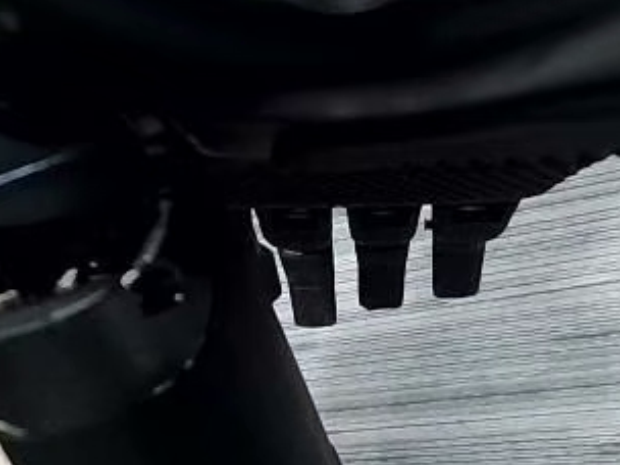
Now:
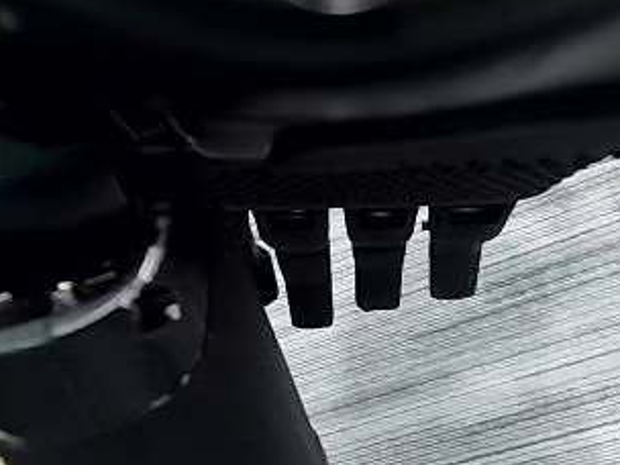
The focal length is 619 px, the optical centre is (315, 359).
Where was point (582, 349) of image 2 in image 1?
out of view
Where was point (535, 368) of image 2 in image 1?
out of view
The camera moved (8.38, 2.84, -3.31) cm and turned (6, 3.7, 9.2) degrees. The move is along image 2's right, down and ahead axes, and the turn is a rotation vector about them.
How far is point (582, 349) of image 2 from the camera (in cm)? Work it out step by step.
Same point in image 1: out of view, so can't triangulate
Depth ≈ 56.2 cm
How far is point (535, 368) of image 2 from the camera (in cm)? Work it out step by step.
Same point in image 1: out of view, so can't triangulate
Depth ≈ 57.1 cm
